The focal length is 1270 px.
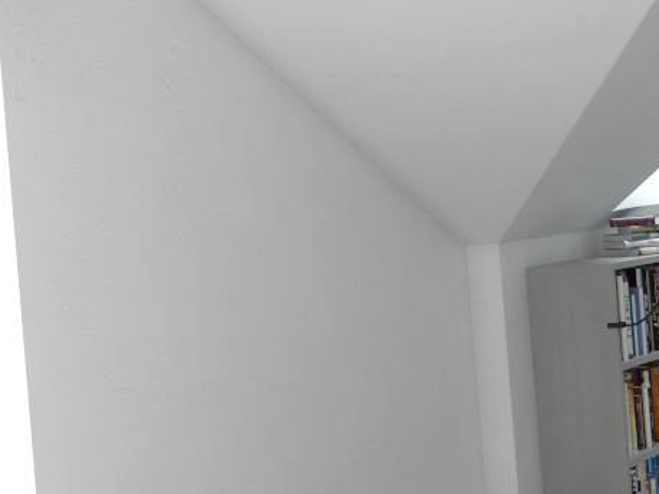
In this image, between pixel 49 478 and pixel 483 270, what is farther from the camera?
pixel 483 270

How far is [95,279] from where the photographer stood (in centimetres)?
297

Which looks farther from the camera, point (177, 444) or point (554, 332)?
point (554, 332)

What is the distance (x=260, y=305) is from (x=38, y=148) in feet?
3.34

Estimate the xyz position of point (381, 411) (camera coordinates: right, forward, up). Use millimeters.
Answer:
(169, 4290, -547)

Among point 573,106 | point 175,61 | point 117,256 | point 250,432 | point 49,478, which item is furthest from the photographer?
point 573,106

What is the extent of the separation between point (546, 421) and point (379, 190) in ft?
4.64

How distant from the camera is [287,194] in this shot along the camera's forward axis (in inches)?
150

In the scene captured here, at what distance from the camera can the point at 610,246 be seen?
5605 millimetres

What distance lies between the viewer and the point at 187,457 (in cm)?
327

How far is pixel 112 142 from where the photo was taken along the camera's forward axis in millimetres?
3064

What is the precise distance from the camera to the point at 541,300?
5.21 metres

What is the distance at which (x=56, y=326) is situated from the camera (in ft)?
9.31

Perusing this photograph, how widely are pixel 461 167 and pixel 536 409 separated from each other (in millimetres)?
1355

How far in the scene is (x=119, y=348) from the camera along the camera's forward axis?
3.04 metres

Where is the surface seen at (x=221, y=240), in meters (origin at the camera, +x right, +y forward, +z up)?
(-0.30, 3.48, 0.02)

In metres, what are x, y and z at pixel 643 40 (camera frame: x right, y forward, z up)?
(0.84, 3.53, 0.55)

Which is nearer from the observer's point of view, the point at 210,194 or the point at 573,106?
the point at 210,194

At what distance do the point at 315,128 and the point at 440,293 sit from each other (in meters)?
1.06

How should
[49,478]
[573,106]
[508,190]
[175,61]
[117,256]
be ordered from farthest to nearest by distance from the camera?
1. [508,190]
2. [573,106]
3. [175,61]
4. [117,256]
5. [49,478]

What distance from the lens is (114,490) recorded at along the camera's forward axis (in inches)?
118

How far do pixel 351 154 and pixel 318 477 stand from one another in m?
1.06

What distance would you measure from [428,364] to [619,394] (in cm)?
88
